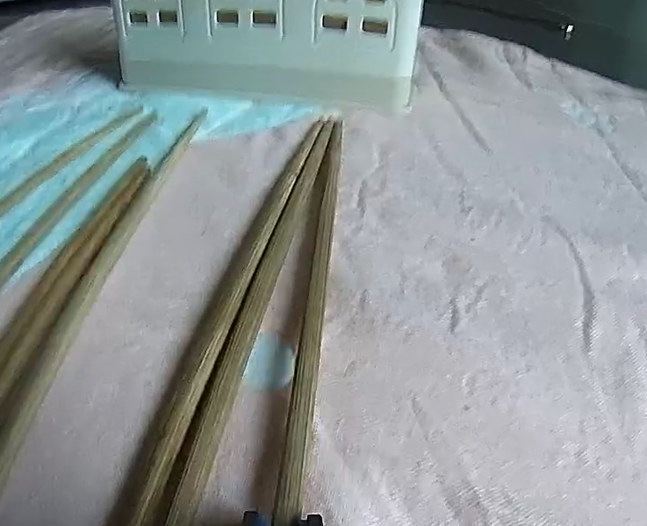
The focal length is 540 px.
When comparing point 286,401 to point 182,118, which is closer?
point 286,401

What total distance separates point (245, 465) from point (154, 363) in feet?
0.155

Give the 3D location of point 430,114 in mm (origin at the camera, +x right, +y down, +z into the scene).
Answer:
(65, -93, 321)

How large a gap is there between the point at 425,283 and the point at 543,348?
4.9 centimetres

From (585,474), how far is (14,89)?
0.441 meters

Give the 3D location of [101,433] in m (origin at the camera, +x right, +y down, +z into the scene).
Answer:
(-0.064, 0.047, 0.140)

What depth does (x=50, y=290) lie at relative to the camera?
179 mm

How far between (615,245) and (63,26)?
571 millimetres

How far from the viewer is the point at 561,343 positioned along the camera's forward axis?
17.9cm

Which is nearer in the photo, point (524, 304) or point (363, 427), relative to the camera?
point (363, 427)

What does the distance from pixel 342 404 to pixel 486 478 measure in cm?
4.7

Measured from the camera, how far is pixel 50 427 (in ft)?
0.460

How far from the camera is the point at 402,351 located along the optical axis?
17.1 cm

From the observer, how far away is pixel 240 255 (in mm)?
201

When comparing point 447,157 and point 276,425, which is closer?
point 276,425

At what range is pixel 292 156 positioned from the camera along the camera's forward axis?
264 millimetres

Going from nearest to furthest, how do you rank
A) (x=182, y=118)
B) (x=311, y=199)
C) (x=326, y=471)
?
1. (x=326, y=471)
2. (x=311, y=199)
3. (x=182, y=118)

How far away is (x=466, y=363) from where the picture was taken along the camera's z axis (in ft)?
0.552

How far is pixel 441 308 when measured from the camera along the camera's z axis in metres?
0.187

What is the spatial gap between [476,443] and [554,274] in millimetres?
94

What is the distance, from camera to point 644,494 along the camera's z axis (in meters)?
0.134

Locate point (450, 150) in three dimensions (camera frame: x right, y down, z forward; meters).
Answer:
(0.068, -0.063, 0.284)

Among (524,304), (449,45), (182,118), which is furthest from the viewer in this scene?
(449,45)
